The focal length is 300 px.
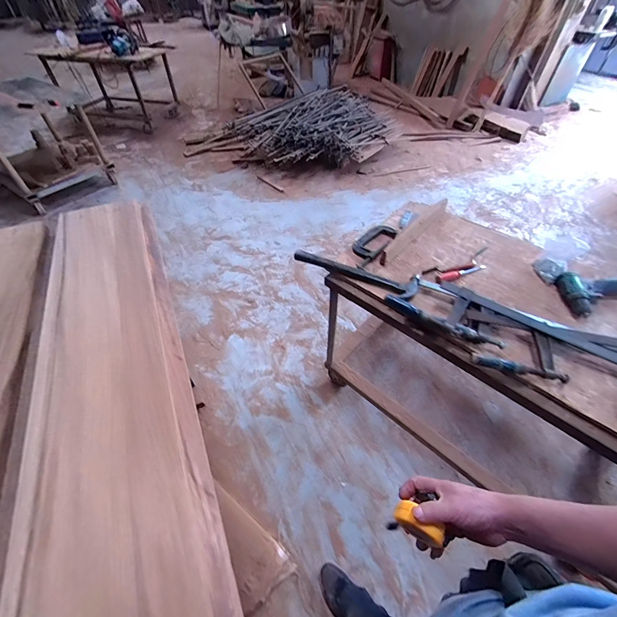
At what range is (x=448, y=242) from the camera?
3.532 feet

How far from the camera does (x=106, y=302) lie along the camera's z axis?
0.796 metres

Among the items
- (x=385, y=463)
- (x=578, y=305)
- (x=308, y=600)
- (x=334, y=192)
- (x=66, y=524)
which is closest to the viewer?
(x=66, y=524)

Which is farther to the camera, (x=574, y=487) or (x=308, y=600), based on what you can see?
(x=574, y=487)

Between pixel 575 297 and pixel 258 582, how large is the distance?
1.283 metres

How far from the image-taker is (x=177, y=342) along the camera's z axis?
745mm

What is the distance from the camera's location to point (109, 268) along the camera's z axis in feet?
2.873

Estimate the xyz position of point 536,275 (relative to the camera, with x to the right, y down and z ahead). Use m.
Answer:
(0.717, -0.103, 0.945)

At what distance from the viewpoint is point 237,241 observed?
89.38 inches

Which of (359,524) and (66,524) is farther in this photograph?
(359,524)

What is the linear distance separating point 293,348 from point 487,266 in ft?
3.305

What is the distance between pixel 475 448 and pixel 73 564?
4.493ft

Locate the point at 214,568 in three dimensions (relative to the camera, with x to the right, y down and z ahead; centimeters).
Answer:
(-14.4, 39.9, 46.1)

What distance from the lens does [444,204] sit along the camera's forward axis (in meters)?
1.158

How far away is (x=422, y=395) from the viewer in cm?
145.9

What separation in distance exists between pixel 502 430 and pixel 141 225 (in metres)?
1.688

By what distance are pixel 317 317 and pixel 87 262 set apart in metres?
1.154

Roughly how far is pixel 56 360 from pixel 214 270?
1440mm

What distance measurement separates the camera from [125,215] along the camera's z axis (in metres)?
1.064

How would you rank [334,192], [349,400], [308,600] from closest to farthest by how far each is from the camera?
[308,600]
[349,400]
[334,192]

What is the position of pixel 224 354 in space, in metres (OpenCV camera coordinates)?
(-0.461, 0.249, 1.641)

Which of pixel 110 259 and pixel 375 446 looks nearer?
pixel 110 259

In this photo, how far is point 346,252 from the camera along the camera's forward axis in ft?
3.417
